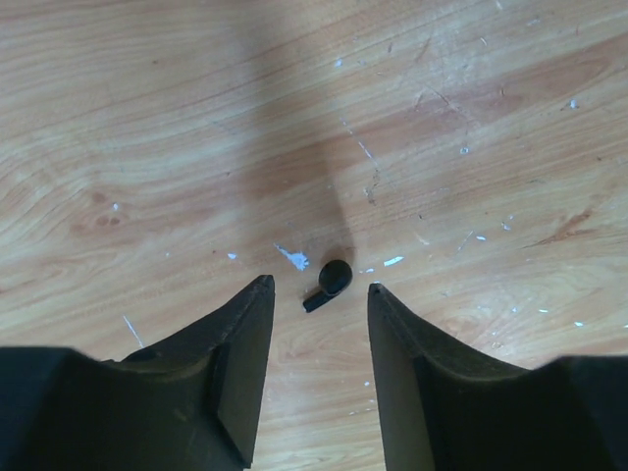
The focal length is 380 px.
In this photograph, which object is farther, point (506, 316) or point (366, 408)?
point (366, 408)

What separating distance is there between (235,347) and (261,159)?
8.1cm

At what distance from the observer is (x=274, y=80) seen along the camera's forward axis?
0.133m

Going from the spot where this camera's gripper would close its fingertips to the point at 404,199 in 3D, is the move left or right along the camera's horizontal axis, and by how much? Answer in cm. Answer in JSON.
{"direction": "right", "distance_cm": 3.5}

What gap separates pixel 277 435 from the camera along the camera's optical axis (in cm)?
23.0

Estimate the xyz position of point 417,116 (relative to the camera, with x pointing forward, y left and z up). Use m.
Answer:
(0.138, -0.035, 0.044)

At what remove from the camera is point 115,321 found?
188mm

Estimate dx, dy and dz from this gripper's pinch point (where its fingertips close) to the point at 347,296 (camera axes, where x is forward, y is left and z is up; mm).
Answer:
(29, -14, -8)

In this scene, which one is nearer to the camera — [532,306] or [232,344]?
[232,344]

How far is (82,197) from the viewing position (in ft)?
0.509

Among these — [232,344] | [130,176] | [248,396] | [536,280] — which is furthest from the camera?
[536,280]

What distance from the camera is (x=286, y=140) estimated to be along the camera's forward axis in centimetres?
14.3

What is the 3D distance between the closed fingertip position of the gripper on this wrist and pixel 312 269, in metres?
0.022

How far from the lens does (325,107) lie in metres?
0.137

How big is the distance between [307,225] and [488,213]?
74mm

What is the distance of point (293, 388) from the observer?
21.0cm

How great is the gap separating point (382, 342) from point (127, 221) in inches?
4.65

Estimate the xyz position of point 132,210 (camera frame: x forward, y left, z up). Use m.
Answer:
(0.158, 0.078, 0.012)

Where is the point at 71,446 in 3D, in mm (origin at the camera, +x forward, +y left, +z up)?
(37, 24, -20)

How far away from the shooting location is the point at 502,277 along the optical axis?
17.2 cm

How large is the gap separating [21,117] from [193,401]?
140mm

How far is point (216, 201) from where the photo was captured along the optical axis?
155 mm

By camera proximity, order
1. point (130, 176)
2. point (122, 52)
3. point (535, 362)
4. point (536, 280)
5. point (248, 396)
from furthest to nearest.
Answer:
point (535, 362) → point (536, 280) → point (130, 176) → point (122, 52) → point (248, 396)

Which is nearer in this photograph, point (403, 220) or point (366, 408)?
point (403, 220)

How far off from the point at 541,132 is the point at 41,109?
0.602 feet

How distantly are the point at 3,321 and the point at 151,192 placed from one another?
0.374 feet

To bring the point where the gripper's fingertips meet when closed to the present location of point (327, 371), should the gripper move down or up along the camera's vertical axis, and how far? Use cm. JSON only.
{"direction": "down", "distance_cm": 5.2}
